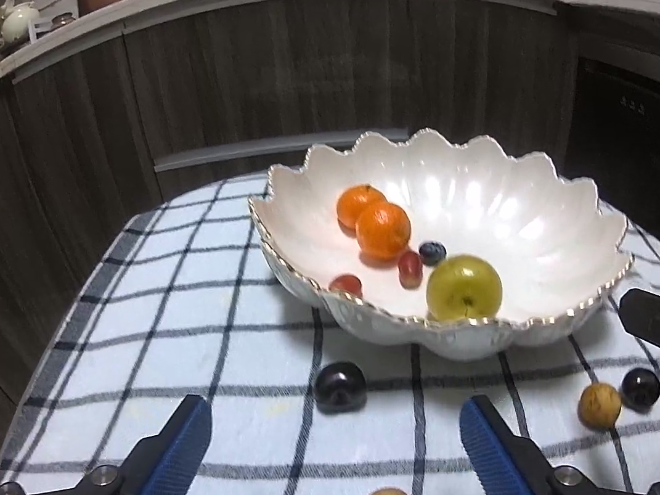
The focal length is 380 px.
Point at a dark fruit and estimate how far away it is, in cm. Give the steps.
Position in the image: (341, 384)
Endpoints: (313, 387), (366, 387)
Span in the image = 366 − 313 = 53 px
Actual span ≈ 2.8 cm
Depth = focal length × actual span / span in the image = 380 × 2.8 / 53 = 20.1 cm
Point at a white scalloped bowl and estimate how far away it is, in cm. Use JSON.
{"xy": [536, 225], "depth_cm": 30.3}
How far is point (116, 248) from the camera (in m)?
0.340
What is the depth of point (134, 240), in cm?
35.5
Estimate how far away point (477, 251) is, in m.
0.303
